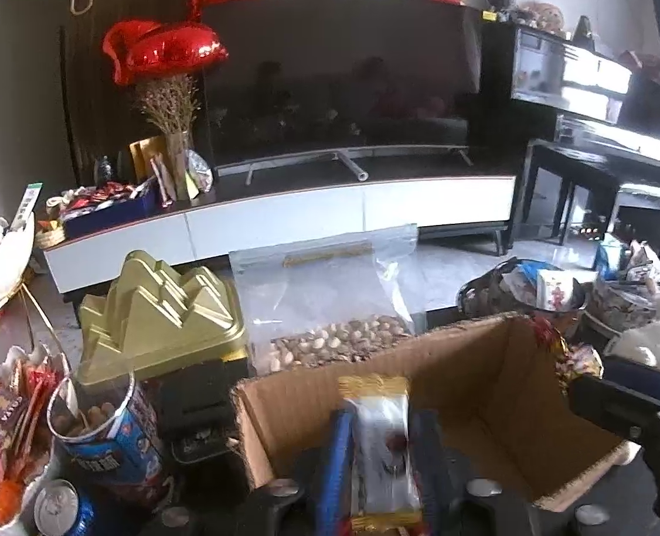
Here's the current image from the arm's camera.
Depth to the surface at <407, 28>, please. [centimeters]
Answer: approximately 124.4 cm
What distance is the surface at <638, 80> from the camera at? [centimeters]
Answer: approximately 130.1 cm
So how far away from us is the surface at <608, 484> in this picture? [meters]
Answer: approximately 0.238 m
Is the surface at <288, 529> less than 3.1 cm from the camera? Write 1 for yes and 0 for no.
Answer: 0
